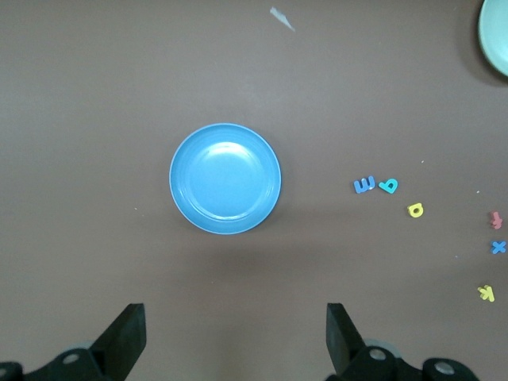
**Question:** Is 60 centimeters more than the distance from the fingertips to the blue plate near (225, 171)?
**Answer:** yes

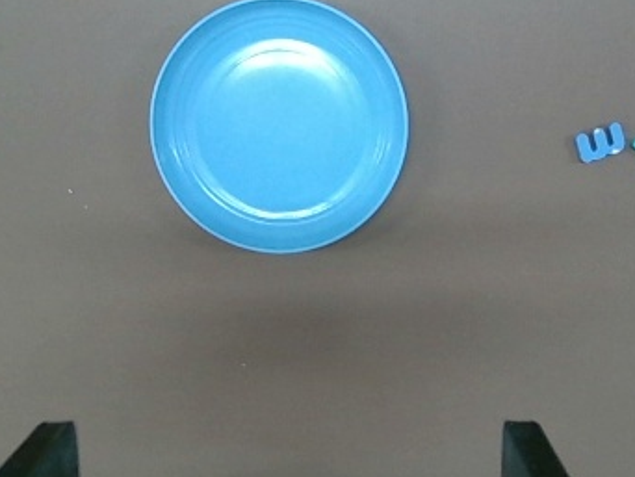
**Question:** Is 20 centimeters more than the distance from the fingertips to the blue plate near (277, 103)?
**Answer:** no

